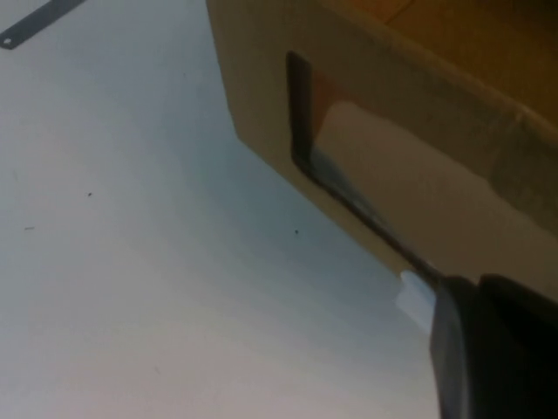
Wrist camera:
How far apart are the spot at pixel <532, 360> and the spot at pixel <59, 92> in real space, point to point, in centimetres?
53.0 cm
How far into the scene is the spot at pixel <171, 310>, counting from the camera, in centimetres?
38.8 cm
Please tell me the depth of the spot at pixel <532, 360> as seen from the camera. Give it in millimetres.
72 mm
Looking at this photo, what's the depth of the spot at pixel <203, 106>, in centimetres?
51.6 cm
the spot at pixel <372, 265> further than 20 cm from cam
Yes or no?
yes
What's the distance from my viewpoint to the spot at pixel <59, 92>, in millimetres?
521 mm
